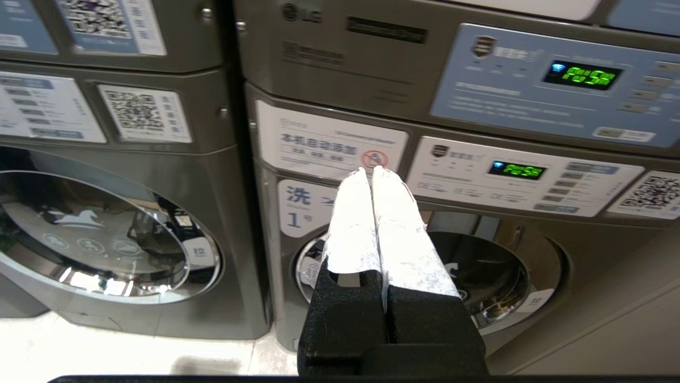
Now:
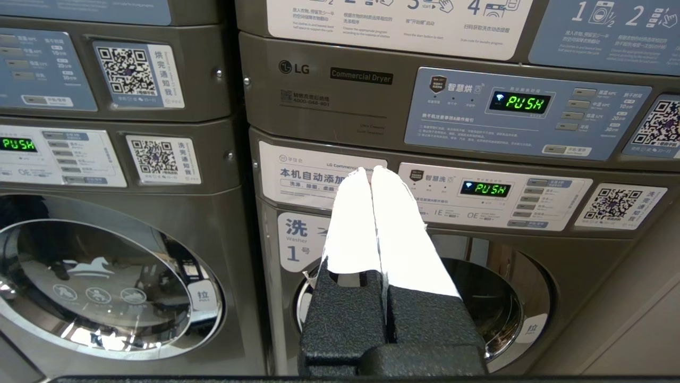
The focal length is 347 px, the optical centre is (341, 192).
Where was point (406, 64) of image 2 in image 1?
[445, 18]
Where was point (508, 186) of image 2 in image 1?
[543, 169]
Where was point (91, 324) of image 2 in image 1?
[88, 269]
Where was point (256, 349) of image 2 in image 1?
[254, 297]
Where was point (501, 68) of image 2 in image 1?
[568, 30]
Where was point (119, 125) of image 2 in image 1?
[88, 73]
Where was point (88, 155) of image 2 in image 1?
[56, 105]
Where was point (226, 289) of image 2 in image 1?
[223, 245]
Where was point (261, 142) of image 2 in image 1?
[259, 102]
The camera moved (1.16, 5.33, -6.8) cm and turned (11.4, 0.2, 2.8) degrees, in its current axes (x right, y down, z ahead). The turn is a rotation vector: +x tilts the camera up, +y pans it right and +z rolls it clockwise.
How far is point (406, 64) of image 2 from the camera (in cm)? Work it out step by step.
Match in image 1: (445, 18)
Lens distortion: small
Without the rotation = (445, 18) rotated by (-11.4, -0.2, -2.8) degrees = (430, 93)
Parallax in y = 93 - 64 = 29 px
Pixels from centre = 93 - 192 = -99 px
Depth = (focal length · move down - pixels from centre · move ahead) / parallax = (347 · 5.33 - (-99) · (-6.8)) / 29 = (1849.51 - 673.2) / 29 = 1176.31 / 29 = 40.6 cm
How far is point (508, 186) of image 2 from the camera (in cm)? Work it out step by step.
Match in image 1: (543, 169)
Lens distortion: small
Without the rotation = (543, 169) rotated by (-11.4, -0.2, -2.8) degrees = (542, 228)
Parallax in y = 228 - 186 = 42 px
Pixels from centre = 228 - 192 = 36 px
Depth = (focal length · move down - pixels from centre · move ahead) / parallax = (347 · 5.33 - 36 · (-6.8)) / 42 = (1849.51 - (-244.8)) / 42 = 2094.31 / 42 = 49.9 cm
